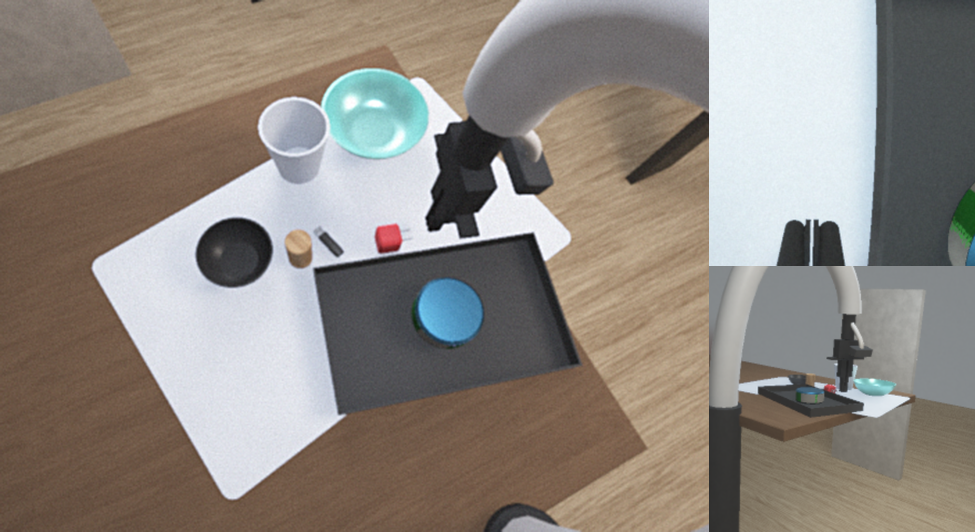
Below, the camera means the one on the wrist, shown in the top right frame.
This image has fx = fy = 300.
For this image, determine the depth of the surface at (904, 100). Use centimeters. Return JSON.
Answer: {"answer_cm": 14.6}
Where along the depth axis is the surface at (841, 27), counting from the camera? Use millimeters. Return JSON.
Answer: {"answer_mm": 142}
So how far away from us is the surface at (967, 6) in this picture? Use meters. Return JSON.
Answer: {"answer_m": 0.141}
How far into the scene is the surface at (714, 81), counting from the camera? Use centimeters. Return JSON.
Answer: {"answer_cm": 14.1}
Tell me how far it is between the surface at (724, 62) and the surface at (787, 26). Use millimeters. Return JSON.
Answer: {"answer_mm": 37}
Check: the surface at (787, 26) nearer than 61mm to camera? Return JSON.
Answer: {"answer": false}
